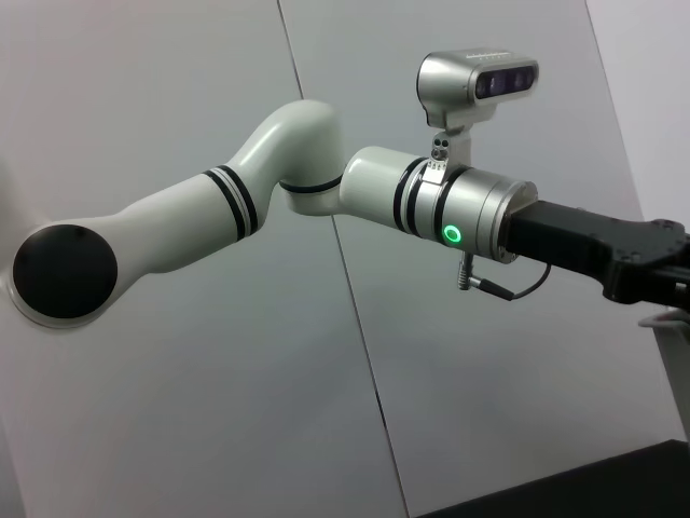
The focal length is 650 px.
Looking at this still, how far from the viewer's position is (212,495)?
2.329ft

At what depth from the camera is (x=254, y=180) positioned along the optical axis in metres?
0.505

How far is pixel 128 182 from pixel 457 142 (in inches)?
15.92

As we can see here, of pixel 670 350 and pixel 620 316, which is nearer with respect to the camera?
pixel 670 350

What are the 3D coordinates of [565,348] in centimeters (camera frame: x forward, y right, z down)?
(79.7, 25.9, 10.5)

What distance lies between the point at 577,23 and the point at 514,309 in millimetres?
381

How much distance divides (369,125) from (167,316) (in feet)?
1.060

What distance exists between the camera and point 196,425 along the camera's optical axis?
2.339 ft

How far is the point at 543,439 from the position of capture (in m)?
0.781

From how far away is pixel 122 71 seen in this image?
2.415 ft

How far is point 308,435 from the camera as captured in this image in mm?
734

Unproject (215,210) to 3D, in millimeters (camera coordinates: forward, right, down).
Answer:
(481, -101, -37)

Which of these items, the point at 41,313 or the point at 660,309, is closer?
the point at 41,313

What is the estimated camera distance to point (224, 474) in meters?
0.714

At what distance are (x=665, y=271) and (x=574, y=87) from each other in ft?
1.635

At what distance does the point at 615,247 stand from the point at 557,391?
1.364ft

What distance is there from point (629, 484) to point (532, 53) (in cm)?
52.8

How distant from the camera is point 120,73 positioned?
73.5cm

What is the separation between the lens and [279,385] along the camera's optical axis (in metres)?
0.733

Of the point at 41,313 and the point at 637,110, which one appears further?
the point at 637,110

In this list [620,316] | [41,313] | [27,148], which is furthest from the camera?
[620,316]

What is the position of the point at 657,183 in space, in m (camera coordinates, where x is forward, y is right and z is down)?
(0.777, 0.360, -0.092)

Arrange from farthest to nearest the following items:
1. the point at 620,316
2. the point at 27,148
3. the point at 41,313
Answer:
the point at 620,316 > the point at 27,148 > the point at 41,313
